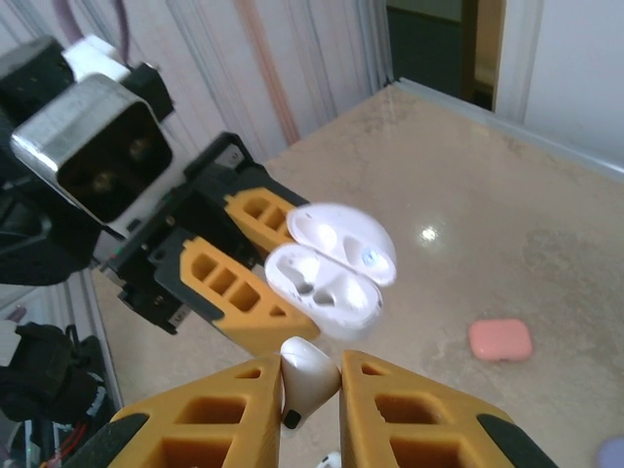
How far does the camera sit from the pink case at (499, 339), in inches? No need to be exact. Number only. 16
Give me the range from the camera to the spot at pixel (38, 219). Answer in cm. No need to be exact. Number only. 23
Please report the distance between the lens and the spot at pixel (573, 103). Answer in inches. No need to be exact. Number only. 25
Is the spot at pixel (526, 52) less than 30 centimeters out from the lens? nope
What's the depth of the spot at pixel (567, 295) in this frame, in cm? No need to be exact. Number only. 44
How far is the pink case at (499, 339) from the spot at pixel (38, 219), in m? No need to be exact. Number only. 0.43
